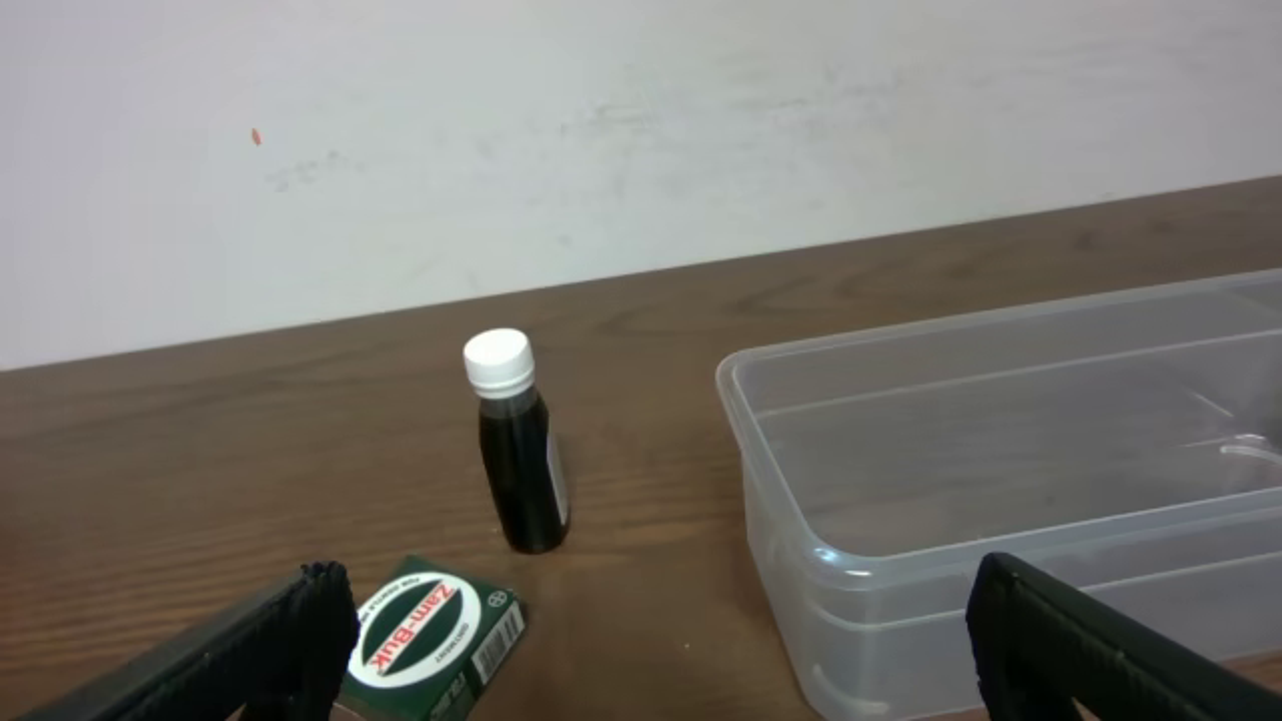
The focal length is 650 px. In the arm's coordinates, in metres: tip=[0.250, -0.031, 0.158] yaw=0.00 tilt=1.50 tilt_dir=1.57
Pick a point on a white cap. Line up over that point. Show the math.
White cap: pixel (499, 363)
Going straight down, the gripper lands: below the image
Error right in the image ≈ -0.071 m
Error up in the image ≈ 0.189 m
Image right, in the arm's axes = (cos(yaw), sin(yaw)) = (cos(0.00), sin(0.00)) = (1.000, 0.000)
Image up, in the arm's axes = (-sin(yaw), cos(yaw)) = (0.000, 1.000)
Move = error right · image right + error up · image up = -0.071 · (1.000, 0.000) + 0.189 · (0.000, 1.000) = (-0.071, 0.189) m
Goal = tip + move = (0.250, -0.031) + (-0.071, 0.189) = (0.179, 0.158) m
Distance to move = √((-0.071)² + 0.189²) = 0.202 m
Lined up before the move (within 0.02 m)? 0.202 ≥ 0.02, so no
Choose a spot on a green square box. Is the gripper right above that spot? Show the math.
Green square box: pixel (431, 639)
Going straight down, the gripper lands: below the image
Error right in the image ≈ -0.101 m
Error up in the image ≈ 0.111 m
Image right, in the arm's axes = (cos(yaw), sin(yaw)) = (cos(0.00), sin(0.00)) = (1.000, 0.000)
Image up, in the arm's axes = (-sin(yaw), cos(yaw)) = (0.000, 1.000)
Move = error right · image right + error up · image up = -0.101 · (1.000, 0.000) + 0.111 · (0.000, 1.000) = (-0.101, 0.111) m
Goal = tip + move = (0.250, -0.031) + (-0.101, 0.111) = (0.149, 0.080) m
Distance to move = √((-0.101)² + 0.111²) = 0.150 m
Lined up (within 0.02 m)? 0.150 ≥ 0.02, so no
